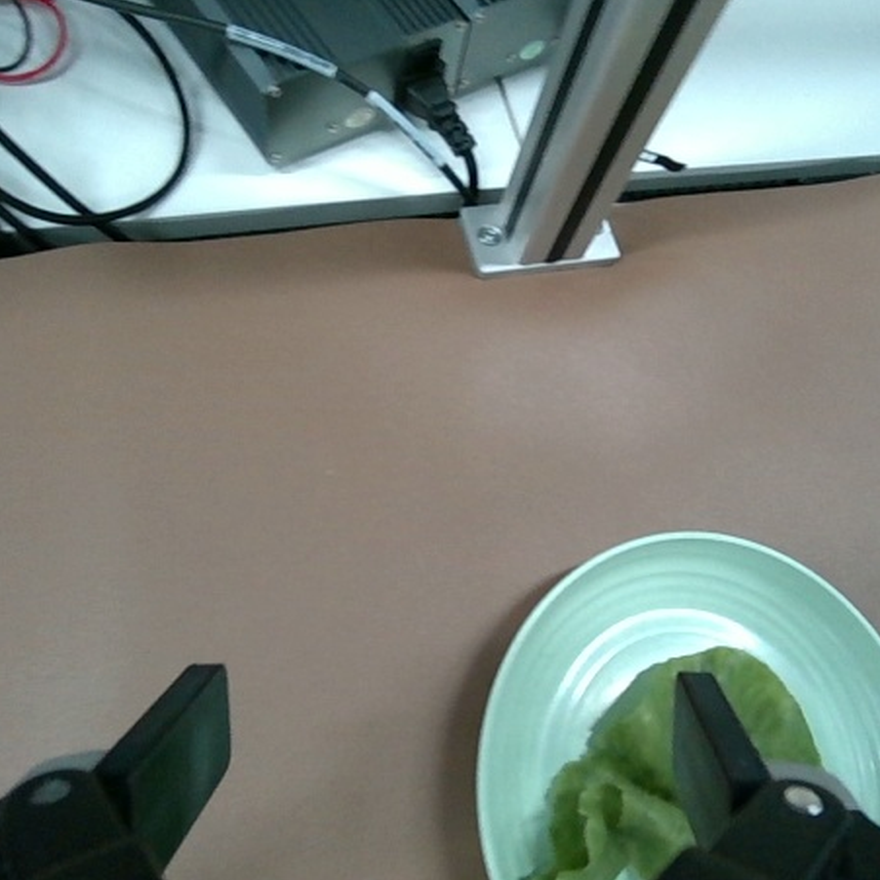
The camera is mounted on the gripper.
Where does the aluminium post near (601, 102) lie vertically with respect to the gripper's line of approach, according to the wrist camera? 6.9in up.
Can you tell me the distance from the gripper's fingers to the mint plate near (531, 689)? 5.8in, roughly.
Is the lettuce near (640, 765) sitting left or right of the fingertips? Right, that's it.
If you want to line up with the aluminium post near (601, 102), is it a left or a right move? It's right for the aluminium post near (601, 102).
